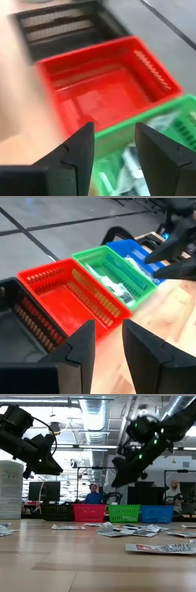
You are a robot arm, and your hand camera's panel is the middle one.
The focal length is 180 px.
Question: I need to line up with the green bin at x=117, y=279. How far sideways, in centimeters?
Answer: My estimate is 4.3 centimeters to the right.

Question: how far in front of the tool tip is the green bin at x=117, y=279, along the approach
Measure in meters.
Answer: 0.303 meters more.

